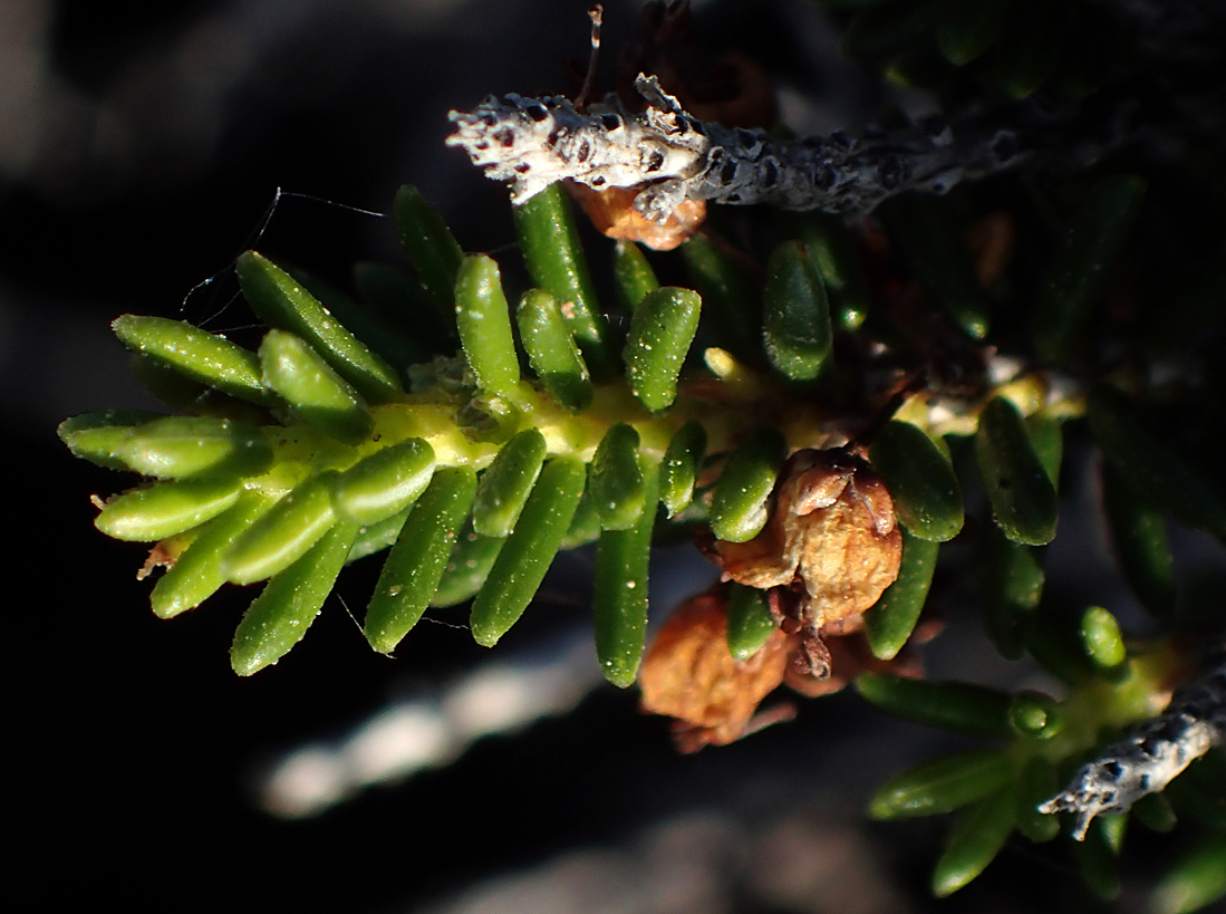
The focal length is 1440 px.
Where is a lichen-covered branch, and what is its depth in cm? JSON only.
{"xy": [713, 157], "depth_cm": 3.6}
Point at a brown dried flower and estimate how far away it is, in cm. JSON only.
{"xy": [822, 547], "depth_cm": 3.4}
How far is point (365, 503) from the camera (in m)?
0.032
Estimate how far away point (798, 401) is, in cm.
3.8
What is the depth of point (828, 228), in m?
0.040
